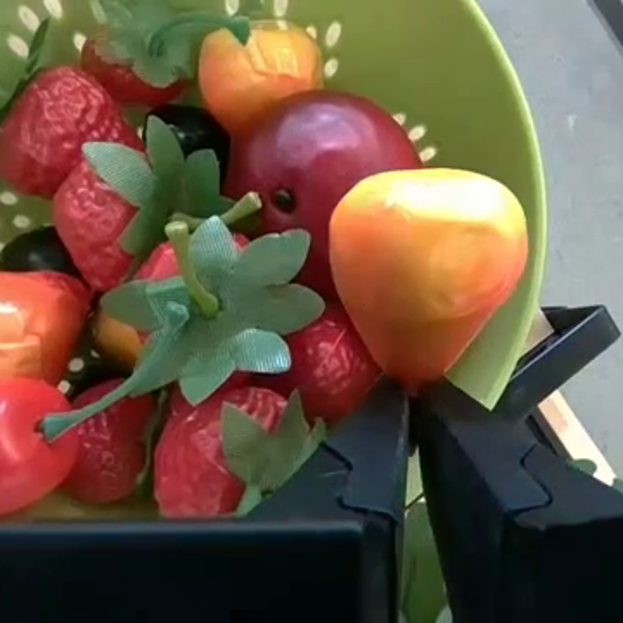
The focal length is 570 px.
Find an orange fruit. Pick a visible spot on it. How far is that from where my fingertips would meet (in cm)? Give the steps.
Where the fingertips would meet: pixel (422, 404), depth: about 10.9 cm
Orange fruit: pixel (428, 269), depth: about 8.6 cm
Ahead = object depth - fingertip depth = 8.6 - 10.9 = -2.3 cm
Right of the fingertips: about -0.1 cm
Down from the fingertips: about -2.4 cm
Straight-line distance = sqrt(ahead^2 + right^2 + down^2) = sqrt((-2.3)^2 + (-0.1)^2 + (-2.4)^2) = 3.3 cm
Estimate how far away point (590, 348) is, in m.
0.168
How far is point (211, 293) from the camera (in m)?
0.107
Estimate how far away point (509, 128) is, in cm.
13.0
